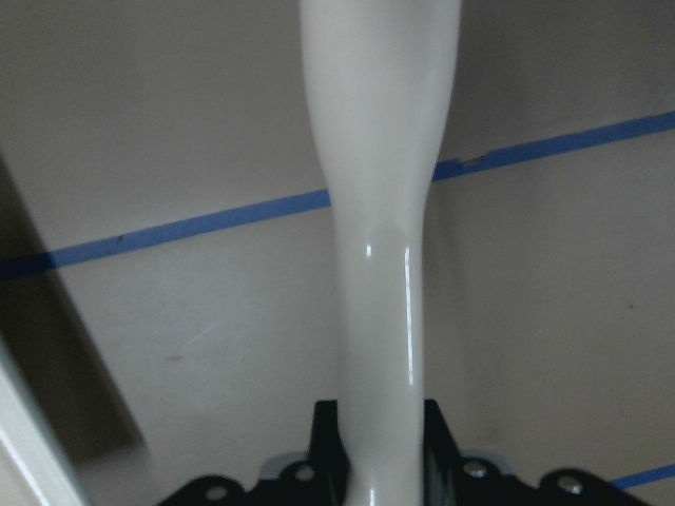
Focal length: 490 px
**Of the point at (539, 381) and the point at (227, 49), which lies nearer to the camera?**
the point at (227, 49)

**Of the point at (364, 318) and the point at (151, 186), which lies nearer to the camera?**
the point at (364, 318)

**The point at (431, 324) — depth (millimeters)?**
about 302 millimetres

**Can you estimate how far the point at (539, 381) is from the point at (151, 186) (millimeters)?**
about 268 millimetres

**How far would I have to move to get from the point at (364, 318) to the point at (227, 49) in a straight line (millimeters)?**
about 188 millimetres

**How far away from the viewer does the point at (625, 394) sit (millimeters)?**
about 328 millimetres

